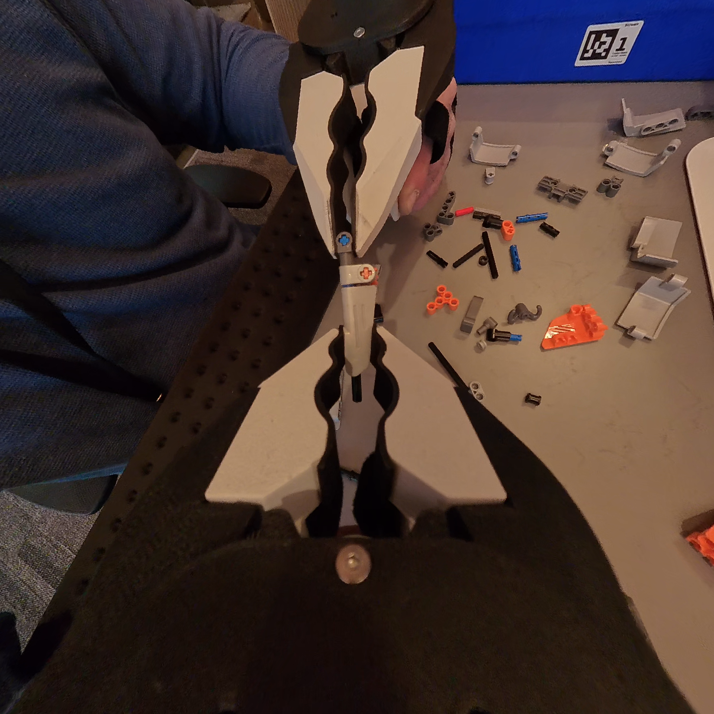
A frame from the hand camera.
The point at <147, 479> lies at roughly twenty-three centimetres from the camera.
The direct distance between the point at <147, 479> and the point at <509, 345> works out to thirty centimetres.
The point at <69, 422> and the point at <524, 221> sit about forty centimetres from each other.
